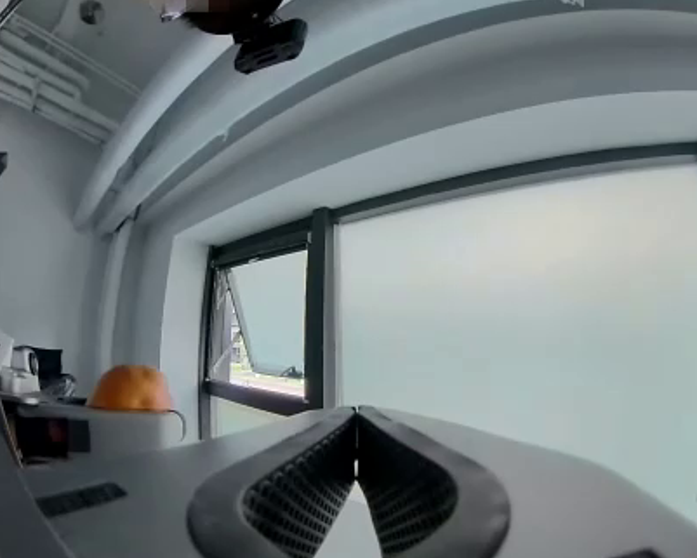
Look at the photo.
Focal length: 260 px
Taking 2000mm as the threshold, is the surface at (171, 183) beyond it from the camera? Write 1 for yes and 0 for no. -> 0
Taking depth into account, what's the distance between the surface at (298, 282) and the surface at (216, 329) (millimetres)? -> 659mm
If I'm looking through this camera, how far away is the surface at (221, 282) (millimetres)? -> 1594mm
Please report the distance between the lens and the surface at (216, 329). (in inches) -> 60.1in
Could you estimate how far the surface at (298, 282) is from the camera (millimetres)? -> 1341mm
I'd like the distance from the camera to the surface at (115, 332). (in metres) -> 1.513m
